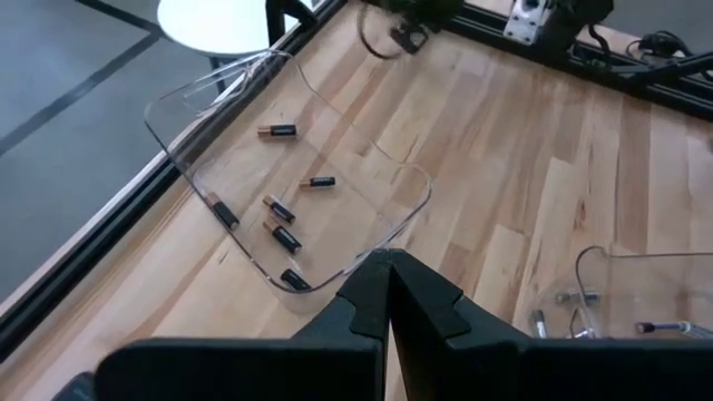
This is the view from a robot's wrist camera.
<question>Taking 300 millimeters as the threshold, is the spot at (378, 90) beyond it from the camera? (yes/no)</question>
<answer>Yes.</answer>
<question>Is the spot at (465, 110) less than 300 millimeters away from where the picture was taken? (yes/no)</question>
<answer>No.</answer>
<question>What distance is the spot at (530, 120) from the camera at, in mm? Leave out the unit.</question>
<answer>533</answer>
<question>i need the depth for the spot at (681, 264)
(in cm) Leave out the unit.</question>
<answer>42.1</answer>
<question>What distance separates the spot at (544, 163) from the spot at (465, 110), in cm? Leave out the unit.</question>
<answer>13.3</answer>
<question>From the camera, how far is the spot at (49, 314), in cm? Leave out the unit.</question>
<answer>33.8</answer>
